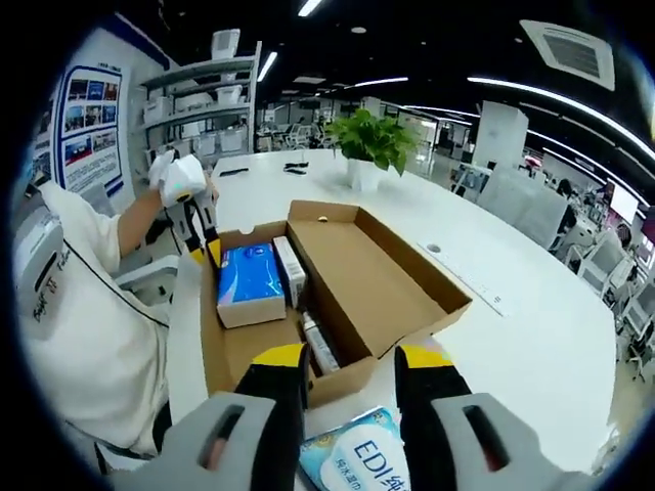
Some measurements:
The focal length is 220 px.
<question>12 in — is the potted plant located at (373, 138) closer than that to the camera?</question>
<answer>no</answer>
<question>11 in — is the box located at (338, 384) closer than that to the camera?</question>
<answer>yes</answer>
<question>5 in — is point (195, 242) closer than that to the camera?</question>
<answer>no</answer>
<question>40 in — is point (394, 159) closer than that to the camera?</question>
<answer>yes</answer>
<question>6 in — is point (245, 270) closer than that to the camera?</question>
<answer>no</answer>
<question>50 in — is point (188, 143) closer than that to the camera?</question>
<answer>no</answer>
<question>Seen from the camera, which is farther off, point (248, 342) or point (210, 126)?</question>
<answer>point (210, 126)</answer>
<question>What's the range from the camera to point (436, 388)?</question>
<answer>2.4 in</answer>
